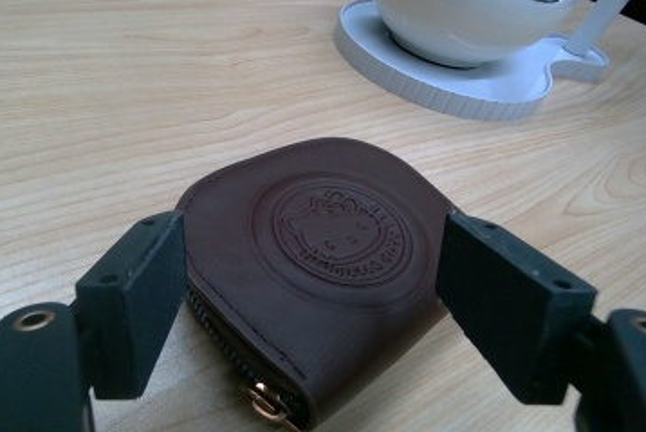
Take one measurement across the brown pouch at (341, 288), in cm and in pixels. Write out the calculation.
Physical size ≈ 8.8 cm
Opposite edges: (258, 156), (390, 364)
Size in pixels = √((390 − 258)² + (364 − 156)²) = 246 px
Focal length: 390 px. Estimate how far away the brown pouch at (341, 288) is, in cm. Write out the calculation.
Distance from the camera = focal length × physical size / size in pixels = 390 × 8.8 / 246 = 14.0 cm
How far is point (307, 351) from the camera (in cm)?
10.4
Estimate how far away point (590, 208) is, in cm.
21.8
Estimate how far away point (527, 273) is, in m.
0.07
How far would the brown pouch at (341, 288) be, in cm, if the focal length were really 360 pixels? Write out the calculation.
Distance from the camera = focal length × physical size / size in pixels = 360 × 8.8 / 246 = 12.9 cm
